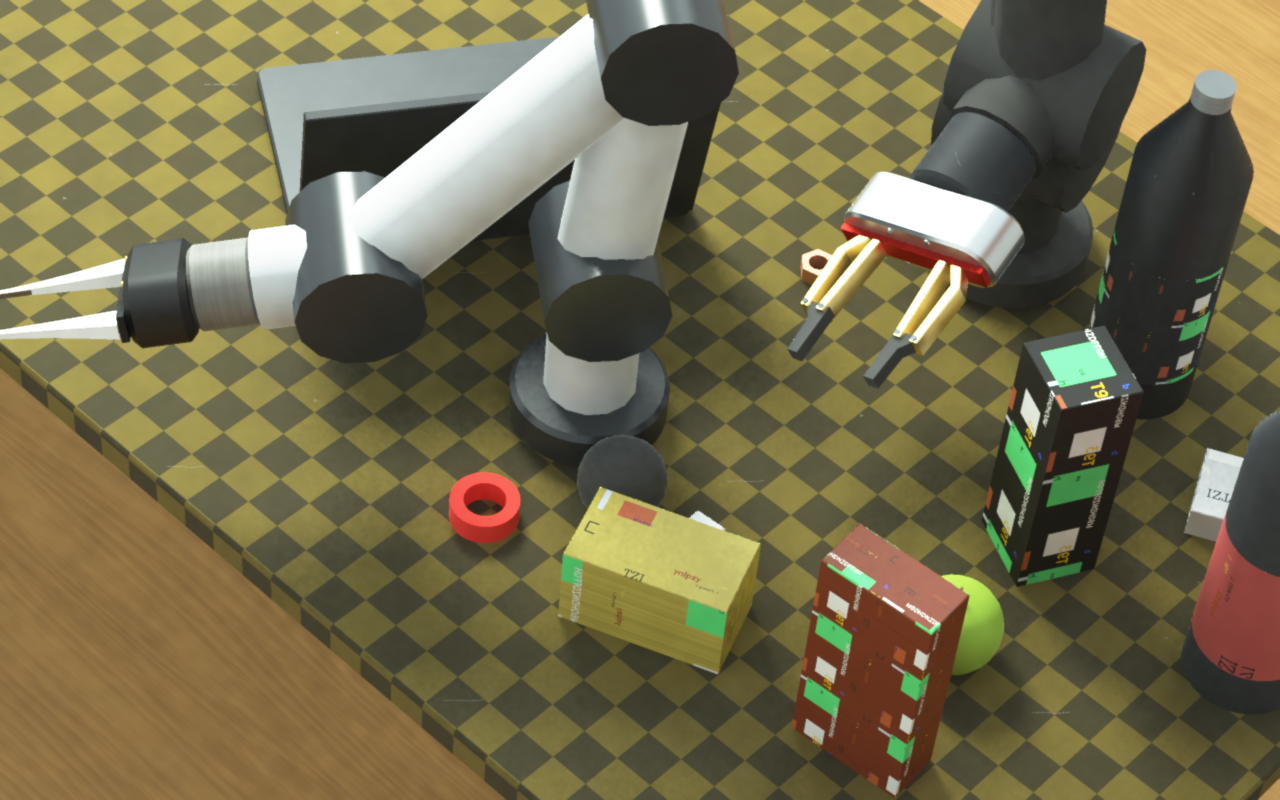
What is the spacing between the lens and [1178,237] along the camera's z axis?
7.515 feet

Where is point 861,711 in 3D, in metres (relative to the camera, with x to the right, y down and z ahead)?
(0.151, 0.213, 2.149)

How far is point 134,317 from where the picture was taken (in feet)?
7.207

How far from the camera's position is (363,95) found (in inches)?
102.51

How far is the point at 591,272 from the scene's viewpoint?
2.225 meters

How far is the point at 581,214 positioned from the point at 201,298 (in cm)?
27.3

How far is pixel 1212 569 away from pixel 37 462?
143.9 cm

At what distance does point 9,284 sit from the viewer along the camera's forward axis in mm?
2451

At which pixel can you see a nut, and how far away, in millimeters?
(811, 262), 2518 millimeters

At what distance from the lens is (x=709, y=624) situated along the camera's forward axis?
7.246 feet

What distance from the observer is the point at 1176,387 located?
2.420 m

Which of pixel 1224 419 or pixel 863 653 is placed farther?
pixel 1224 419

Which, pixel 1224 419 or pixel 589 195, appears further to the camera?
pixel 1224 419

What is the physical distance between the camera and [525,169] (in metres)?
2.144

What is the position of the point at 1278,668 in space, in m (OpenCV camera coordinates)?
(0.450, 0.189, 2.216)

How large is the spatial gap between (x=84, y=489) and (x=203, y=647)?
0.781ft

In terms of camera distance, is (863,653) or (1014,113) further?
(1014,113)

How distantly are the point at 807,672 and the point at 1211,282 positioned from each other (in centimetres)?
44.8
